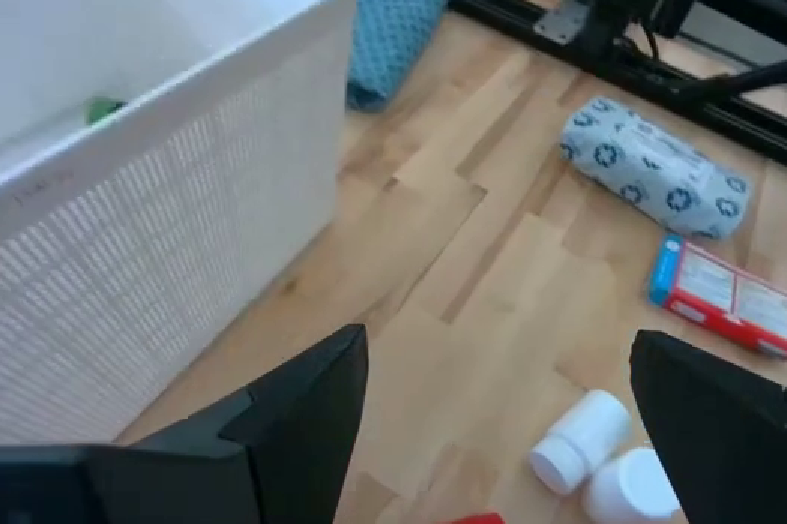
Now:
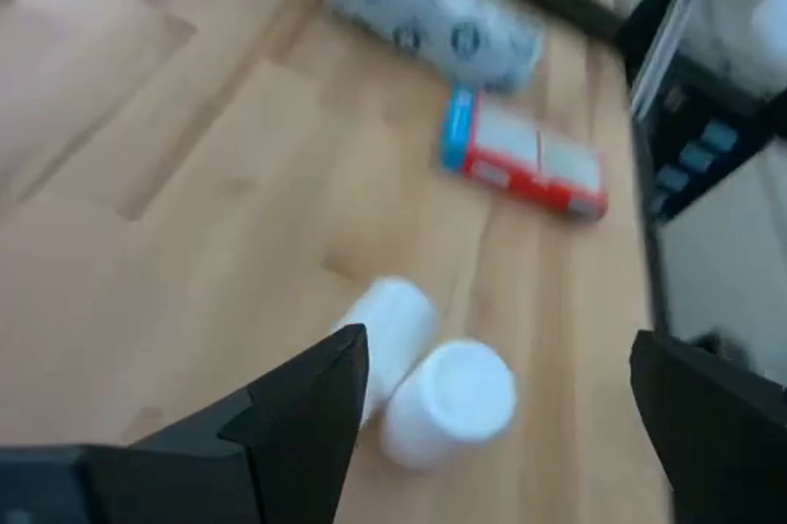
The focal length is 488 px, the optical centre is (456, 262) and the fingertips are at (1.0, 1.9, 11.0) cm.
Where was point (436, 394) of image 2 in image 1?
[628, 483]
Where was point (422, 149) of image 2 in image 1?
[635, 286]
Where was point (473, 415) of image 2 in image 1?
[654, 500]
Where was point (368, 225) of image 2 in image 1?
[588, 346]
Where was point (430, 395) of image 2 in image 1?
[624, 483]
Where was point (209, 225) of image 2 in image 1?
[487, 334]
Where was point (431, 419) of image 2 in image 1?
[624, 499]
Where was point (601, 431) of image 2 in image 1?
out of view
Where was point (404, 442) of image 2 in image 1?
[605, 513]
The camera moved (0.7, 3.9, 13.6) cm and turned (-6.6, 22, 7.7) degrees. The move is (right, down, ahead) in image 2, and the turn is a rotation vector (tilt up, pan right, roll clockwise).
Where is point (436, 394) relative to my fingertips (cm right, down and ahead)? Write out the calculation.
Same point in image 1: (628, 483)
Lens distortion: small, but there's too little parallax to triangulate reliably
Depth by eye ≈ 18.0 cm
Right of the camera = (x − centre x) × depth / focal length = (436 − 456) × 18.0 / 488 = -0.7 cm
Down from the camera = (y − centre y) × depth / focal length = (394 − 262) × 18.0 / 488 = 4.9 cm
Offset = (right, down, depth) − fingertips = (-0.7, 4.9, 18.0) − (1.0, 1.9, 11.0) = (-1.7, 3.0, 7.0) cm
Would closing now pinch that exact spot? no
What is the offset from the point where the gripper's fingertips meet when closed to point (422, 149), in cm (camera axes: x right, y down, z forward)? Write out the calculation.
Same point in image 1: (635, 286)
Lens distortion: small
With the camera's turn undone = (635, 286) rotated by (6.6, -22, -7.7) degrees = (439, 219)
Shift in y = 219 − 149 = 70 px
Pixels from centre = 219 − 262 = -43 px
Depth = (focal length × move down − pixels from centre × move ahead) / shift = (488 × 3.9 − (-43) × 13.6) / 70 = (1903.2 − (-584.8)) / 70 = 2488 / 70 = 35.5 cm
Right of the camera = (x − centre x) × depth / focal length = (422 − 456) × 35.5 / 488 = -2.5 cm
Down from the camera = (y − centre y) × depth / focal length = (149 − 262) × 35.5 / 488 = -8.2 cm
Offset = (right, down, depth) − fingertips = (-2.5, -8.2, 35.5) − (1.0, 1.9, 11.0) = (-3.5, -10.1, 24.5) cm
Would closing now pinch that exact spot? no
